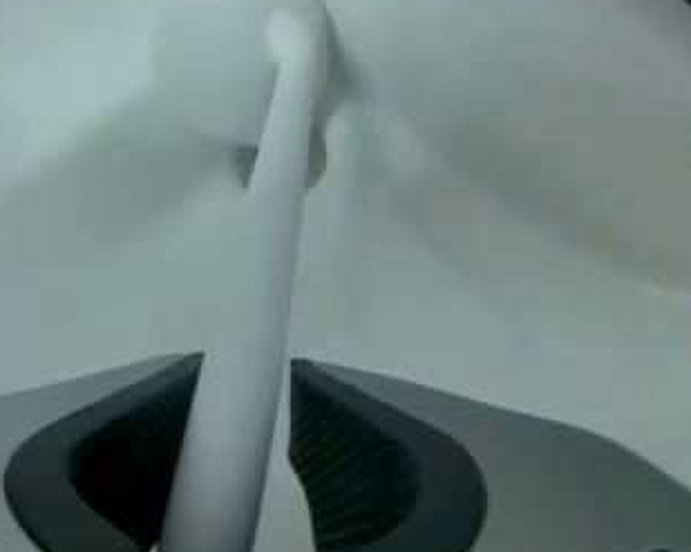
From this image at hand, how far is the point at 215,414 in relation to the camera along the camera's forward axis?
8.5 centimetres

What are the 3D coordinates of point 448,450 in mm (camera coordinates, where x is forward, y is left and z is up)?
(74, -23, -37)

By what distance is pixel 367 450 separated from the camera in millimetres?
81

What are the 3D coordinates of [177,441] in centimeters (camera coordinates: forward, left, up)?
(8.4, 4.2, -4.7)

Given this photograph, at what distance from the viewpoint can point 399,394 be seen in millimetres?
95

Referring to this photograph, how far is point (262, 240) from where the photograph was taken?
102 millimetres

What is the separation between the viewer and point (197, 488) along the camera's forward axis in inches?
3.07

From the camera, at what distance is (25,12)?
12.7 centimetres

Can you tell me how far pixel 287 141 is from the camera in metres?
0.113

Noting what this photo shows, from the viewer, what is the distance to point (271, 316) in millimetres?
99

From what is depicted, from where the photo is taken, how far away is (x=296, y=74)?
0.408 ft
